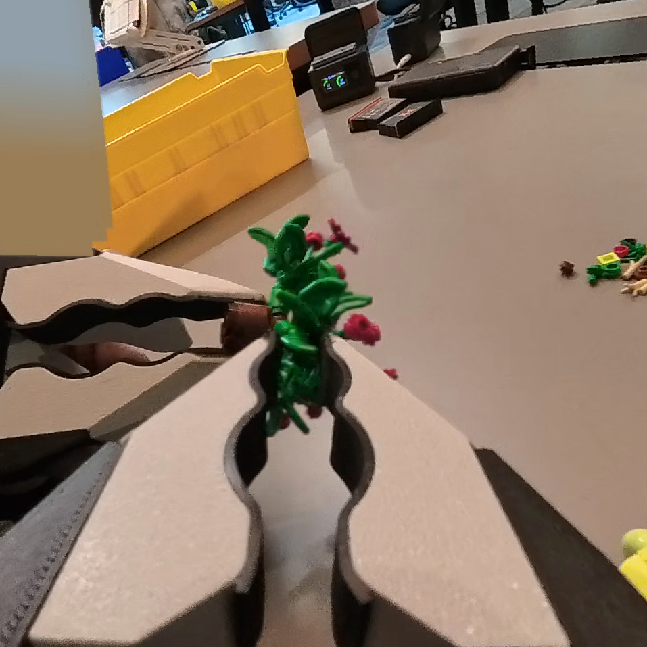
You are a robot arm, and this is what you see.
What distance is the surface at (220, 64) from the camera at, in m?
0.699 metres.

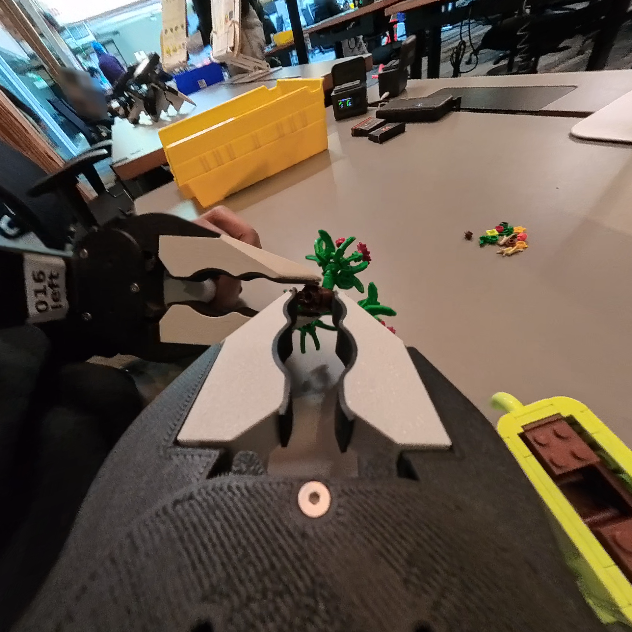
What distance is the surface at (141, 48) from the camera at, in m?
4.267 metres.

